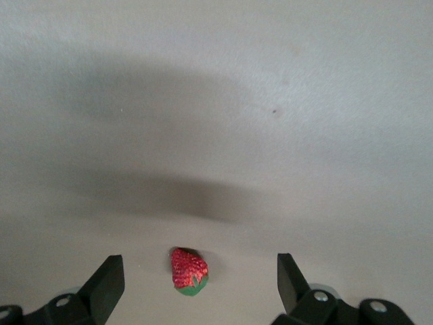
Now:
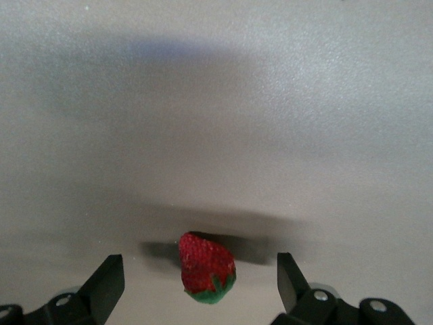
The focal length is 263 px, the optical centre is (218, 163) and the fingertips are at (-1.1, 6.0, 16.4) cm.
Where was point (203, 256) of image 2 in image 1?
[187, 264]
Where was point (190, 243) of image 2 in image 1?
[179, 256]
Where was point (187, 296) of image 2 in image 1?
[175, 291]
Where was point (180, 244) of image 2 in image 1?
[172, 256]
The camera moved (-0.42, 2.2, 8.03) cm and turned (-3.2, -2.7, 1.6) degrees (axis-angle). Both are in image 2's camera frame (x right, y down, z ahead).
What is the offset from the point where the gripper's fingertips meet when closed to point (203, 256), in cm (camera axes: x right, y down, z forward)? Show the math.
Match in image 1: (187, 264)
Lens distortion: small
With the camera's turn undone = (187, 264) rotated by (3.2, 2.7, -1.6) degrees = (203, 248)
Disparity in y = 248 − 256 = -8 px, too small to triangulate
Depth ≈ 13.6 cm
Right of the camera = (x − centre x) × depth ÷ focal length = (203 − 218) × 13.6 ÷ 263 = -0.8 cm
Down from the camera = (y − centre y) × depth ÷ focal length = (256 − 163) × 13.6 ÷ 263 = 4.8 cm
From the fingertips = (right, down, depth) − fingertips = (-0.8, 4.8, 13.6) − (-1.1, 6.0, 16.4) = (0.3, -1.2, -2.8) cm
Between the fingers? maybe
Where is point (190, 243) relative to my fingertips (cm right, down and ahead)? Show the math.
Match in image 1: (179, 256)
Lens distortion: small
With the camera's turn undone = (179, 256) rotated by (3.2, 2.7, -1.6) degrees = (195, 240)
Disparity in x = 195 − 190 = 5 px, too small to triangulate
Depth ≈ 14.4 cm
Right of the camera = (x − centre x) × depth ÷ focal length = (190 − 218) × 14.4 ÷ 263 = -1.5 cm
Down from the camera = (y − centre y) × depth ÷ focal length = (243 − 163) × 14.4 ÷ 263 = 4.4 cm
From the fingertips = (right, down, depth) − fingertips = (-1.5, 4.4, 14.4) − (-1.1, 6.0, 16.4) = (-0.4, -1.6, -2.0) cm
Between the fingers? no
